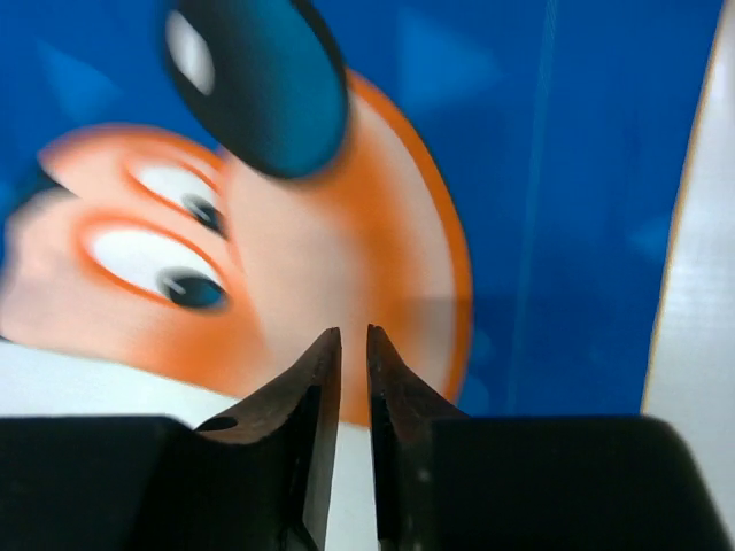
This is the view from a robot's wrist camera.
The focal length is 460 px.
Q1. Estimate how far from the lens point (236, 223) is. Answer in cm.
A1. Approximately 19.6cm.

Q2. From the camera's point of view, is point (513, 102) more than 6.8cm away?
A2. Yep

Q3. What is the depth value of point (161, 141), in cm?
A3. It's 19.7cm away.

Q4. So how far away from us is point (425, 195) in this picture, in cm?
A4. Estimated at 16.5cm.

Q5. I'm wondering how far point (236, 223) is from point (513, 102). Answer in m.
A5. I get 0.121m.

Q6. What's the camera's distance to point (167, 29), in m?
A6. Point (167, 29) sits about 0.179m away.

